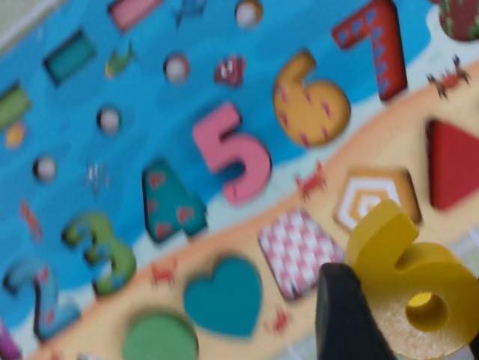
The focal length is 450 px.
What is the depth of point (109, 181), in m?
0.219
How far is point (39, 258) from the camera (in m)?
0.226
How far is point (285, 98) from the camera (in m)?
0.204
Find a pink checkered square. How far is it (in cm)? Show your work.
Position in the image: (299, 251)
Edges: (272, 271), (324, 232)
Size in pixels = √((324 − 272)² + (271 − 232)²) = 65 px
Physical size ≈ 3.0 cm
Depth = focal length × physical size / size in pixels = 450 × 3.0 / 65 = 20.8 cm
